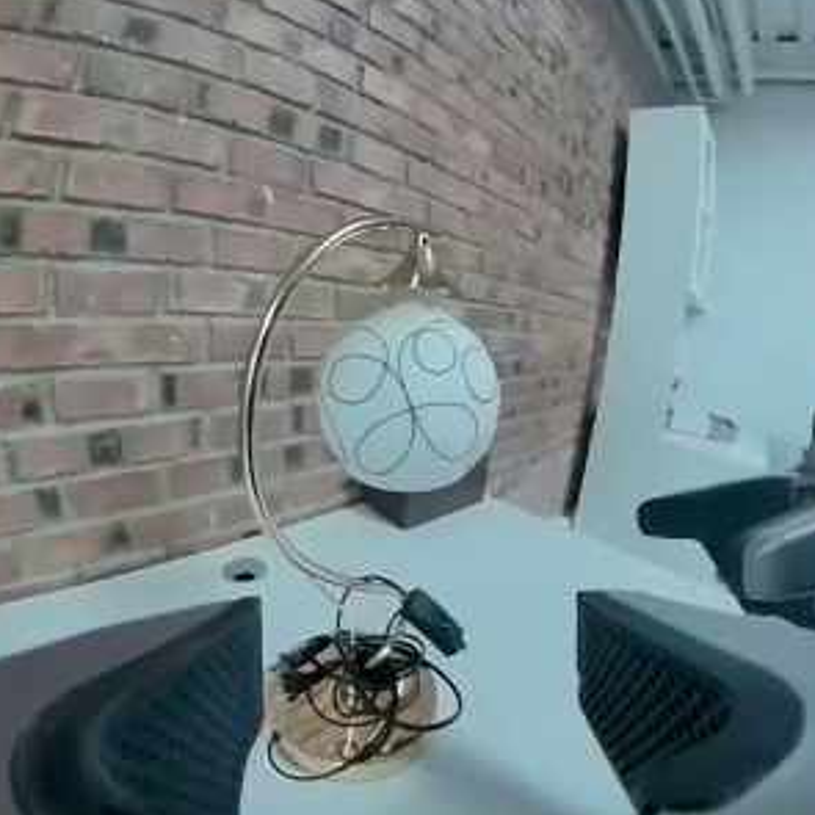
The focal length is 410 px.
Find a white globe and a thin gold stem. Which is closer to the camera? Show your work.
White globe: at (410, 390), depth ~ 24.6 cm
Thin gold stem: at (247, 426), depth ~ 20.3 cm
Compare the depths: 20.3 < 24.6
Closer to the camera: thin gold stem
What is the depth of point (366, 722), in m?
0.291
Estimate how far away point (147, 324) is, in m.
0.424
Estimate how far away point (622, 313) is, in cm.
133.5
